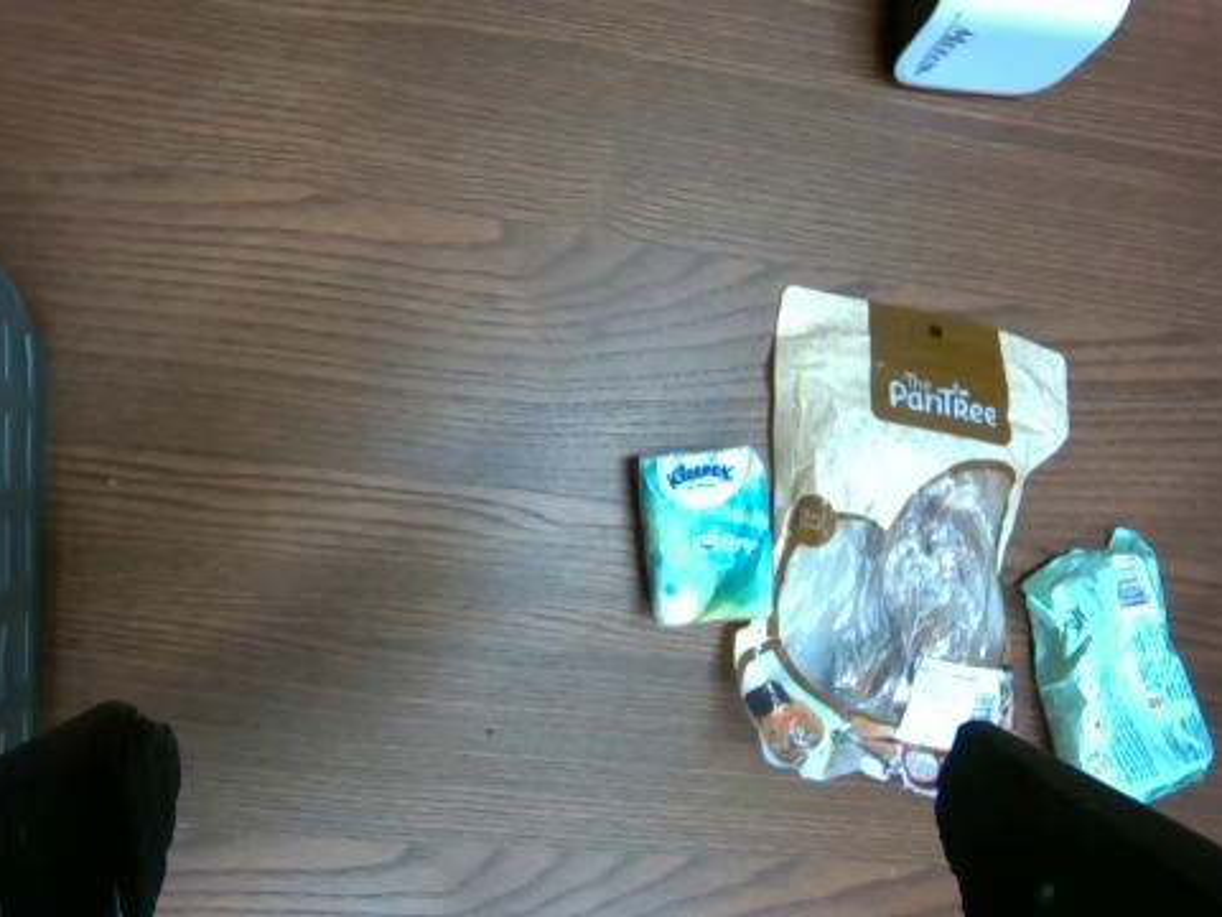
**If the gripper fingers can only open to 10 cm, is the small tissue pack narrow enough to fit between them?**
Yes

**Which direction, right or left, would a robot push the tan snack bag at x=907, y=510 to get it to the small tissue pack?**
Left

